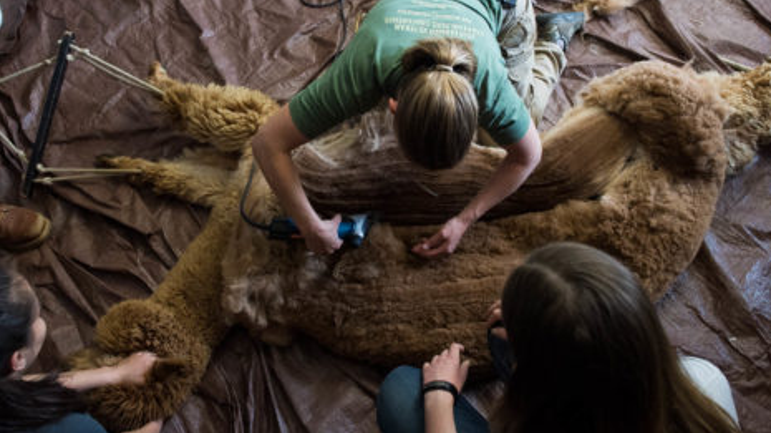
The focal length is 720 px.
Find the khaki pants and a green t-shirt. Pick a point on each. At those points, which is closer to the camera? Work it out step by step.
Khaki pants: pixel (516, 40), depth ~ 174.8 cm
Green t-shirt: pixel (400, 32), depth ~ 131.9 cm
Compare the depths: 131.9 < 174.8
Closer to the camera: green t-shirt
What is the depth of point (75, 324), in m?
1.729
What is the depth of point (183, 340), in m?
1.565
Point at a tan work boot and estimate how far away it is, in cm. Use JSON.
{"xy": [12, 228], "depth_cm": 174.3}
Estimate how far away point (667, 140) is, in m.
1.574
